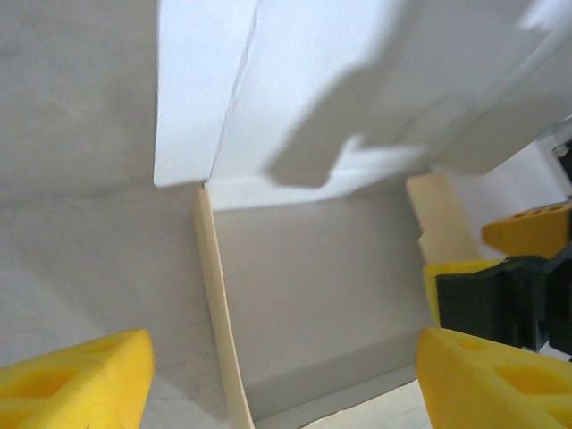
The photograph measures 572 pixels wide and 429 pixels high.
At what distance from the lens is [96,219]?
22.4 cm

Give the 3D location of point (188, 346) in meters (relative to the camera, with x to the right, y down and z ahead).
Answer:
(-0.057, 0.080, 0.215)

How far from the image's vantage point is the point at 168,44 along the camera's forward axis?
4.81 inches

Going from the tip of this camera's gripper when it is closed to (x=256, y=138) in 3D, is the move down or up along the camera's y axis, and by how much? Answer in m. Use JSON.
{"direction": "up", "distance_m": 0.078}

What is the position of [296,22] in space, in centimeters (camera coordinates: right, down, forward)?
(0.6, -7.6, 13.7)

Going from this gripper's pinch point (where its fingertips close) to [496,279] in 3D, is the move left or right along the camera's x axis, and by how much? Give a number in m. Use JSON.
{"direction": "right", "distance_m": 0.109}

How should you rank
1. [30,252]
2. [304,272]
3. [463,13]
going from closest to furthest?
[463,13] → [30,252] → [304,272]

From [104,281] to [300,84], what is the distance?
16.2 centimetres

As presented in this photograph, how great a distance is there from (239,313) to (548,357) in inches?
7.28

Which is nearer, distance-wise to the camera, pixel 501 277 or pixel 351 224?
pixel 501 277

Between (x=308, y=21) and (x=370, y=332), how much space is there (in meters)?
0.21

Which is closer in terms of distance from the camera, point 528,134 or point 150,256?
point 150,256

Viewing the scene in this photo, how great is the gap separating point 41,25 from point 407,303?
1.166 feet

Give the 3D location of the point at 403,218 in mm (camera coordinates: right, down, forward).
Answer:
(111, 3, 316)

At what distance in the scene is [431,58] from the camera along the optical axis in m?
0.18

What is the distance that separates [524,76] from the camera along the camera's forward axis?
0.22 m

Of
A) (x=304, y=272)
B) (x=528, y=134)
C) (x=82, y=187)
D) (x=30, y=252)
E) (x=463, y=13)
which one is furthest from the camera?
(x=528, y=134)

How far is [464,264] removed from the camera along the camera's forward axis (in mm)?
210

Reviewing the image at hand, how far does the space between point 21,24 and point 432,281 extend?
13.40 inches

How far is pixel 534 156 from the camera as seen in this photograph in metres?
0.43

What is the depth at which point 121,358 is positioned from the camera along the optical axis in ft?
0.26

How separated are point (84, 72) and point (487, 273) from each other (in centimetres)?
29.9

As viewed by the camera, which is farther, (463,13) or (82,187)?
(82,187)

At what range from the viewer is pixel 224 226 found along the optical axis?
0.830ft

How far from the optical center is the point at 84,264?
0.21 m

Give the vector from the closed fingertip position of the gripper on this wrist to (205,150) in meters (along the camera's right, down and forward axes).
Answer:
(-0.041, -0.069, 0.091)

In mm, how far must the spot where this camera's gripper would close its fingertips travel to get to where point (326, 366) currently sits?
165
